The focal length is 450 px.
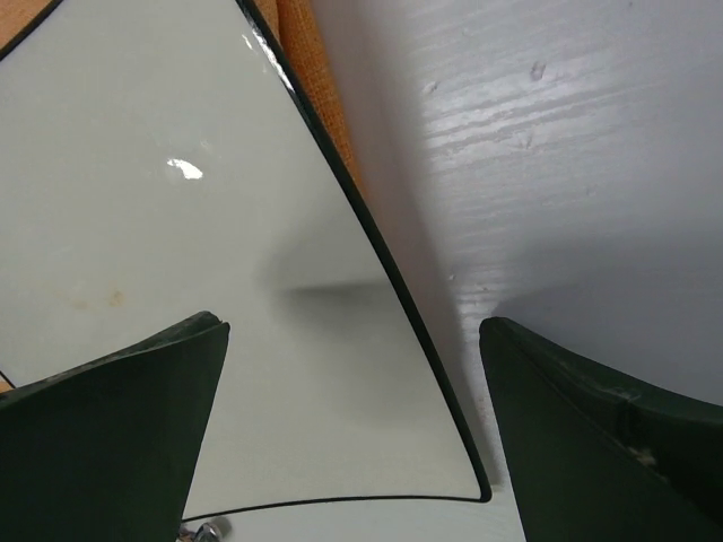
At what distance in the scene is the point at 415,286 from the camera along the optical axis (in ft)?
0.542

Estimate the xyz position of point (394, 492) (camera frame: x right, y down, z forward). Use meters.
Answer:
(0.016, 0.103, 0.201)

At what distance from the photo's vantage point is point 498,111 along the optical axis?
134 mm

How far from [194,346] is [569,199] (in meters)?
0.115

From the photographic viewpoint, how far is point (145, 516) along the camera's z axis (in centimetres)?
9.5

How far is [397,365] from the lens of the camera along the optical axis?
0.175 metres

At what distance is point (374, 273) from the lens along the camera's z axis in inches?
6.53

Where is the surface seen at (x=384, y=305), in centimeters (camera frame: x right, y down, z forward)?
(1.0, 1.4, 16.8)

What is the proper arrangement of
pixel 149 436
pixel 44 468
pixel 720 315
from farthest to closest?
pixel 720 315 > pixel 149 436 > pixel 44 468

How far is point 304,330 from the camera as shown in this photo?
19.0 cm

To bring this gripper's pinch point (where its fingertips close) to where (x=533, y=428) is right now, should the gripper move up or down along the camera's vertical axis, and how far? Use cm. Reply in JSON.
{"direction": "down", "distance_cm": 1.9}

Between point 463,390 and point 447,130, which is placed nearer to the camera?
point 447,130

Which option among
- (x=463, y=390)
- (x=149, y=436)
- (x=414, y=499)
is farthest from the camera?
(x=414, y=499)

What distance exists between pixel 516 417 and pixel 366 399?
0.085 m

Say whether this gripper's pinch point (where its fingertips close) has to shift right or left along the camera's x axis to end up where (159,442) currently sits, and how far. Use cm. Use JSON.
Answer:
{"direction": "left", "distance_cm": 4.3}

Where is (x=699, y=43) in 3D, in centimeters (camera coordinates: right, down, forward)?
(8.1, -5.3, 10.4)

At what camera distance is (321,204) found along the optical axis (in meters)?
0.167

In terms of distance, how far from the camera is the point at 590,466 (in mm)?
79

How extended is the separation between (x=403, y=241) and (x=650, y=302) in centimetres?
7.8

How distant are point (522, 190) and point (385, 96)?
0.183 ft

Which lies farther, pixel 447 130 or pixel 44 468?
pixel 447 130

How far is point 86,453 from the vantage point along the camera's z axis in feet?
0.243

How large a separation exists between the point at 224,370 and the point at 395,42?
0.173 metres

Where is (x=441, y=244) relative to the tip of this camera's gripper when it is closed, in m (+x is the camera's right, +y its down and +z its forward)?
(0.031, -0.027, 0.006)

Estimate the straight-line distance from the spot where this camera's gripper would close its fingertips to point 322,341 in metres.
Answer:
0.042

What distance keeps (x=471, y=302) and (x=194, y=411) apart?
0.313 feet

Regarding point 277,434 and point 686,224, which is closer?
point 686,224
